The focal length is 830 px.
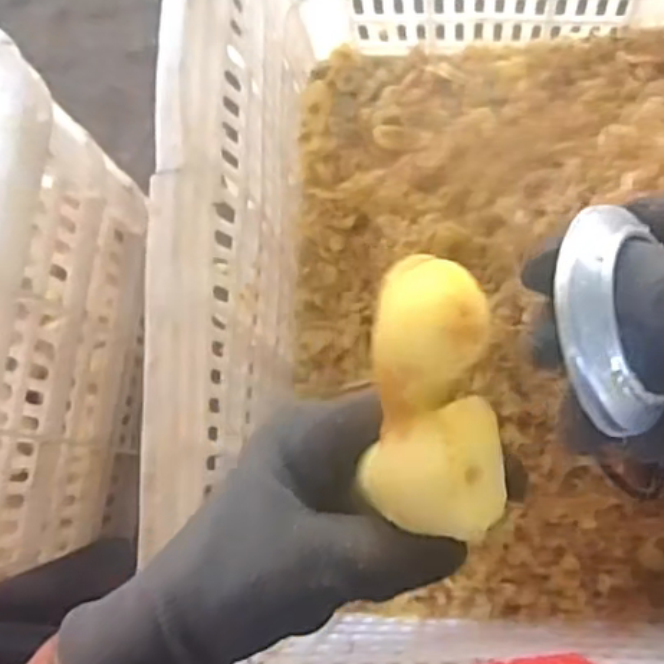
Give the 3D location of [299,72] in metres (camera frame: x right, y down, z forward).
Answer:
(-0.024, -0.220, 0.736)

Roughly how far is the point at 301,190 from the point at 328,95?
95mm

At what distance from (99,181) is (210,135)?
0.432ft

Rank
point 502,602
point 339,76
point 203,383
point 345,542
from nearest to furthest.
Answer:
point 345,542 → point 203,383 → point 502,602 → point 339,76

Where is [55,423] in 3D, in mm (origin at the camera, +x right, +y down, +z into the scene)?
(-177, 61, 566)

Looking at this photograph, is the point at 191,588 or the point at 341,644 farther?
the point at 341,644

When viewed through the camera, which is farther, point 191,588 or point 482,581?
point 482,581

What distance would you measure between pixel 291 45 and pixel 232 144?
0.686 feet

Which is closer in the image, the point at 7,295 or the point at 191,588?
the point at 191,588

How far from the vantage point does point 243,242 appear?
536mm

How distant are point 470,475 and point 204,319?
0.291 metres

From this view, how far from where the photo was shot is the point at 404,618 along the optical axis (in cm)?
64.1

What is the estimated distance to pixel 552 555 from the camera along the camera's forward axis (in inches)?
24.57

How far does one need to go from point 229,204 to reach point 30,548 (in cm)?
25.3

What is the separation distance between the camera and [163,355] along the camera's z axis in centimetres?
44.7

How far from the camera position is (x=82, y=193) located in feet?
1.908

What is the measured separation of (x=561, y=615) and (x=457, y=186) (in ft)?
1.139

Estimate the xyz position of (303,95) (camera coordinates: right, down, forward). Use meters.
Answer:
(-0.021, -0.202, 0.742)

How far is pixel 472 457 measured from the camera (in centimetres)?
21.0

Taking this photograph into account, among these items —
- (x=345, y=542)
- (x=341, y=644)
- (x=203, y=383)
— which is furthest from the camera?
(x=341, y=644)

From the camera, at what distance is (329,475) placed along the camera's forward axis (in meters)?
0.248

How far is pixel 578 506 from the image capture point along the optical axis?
598 mm

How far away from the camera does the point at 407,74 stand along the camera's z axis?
2.414 feet
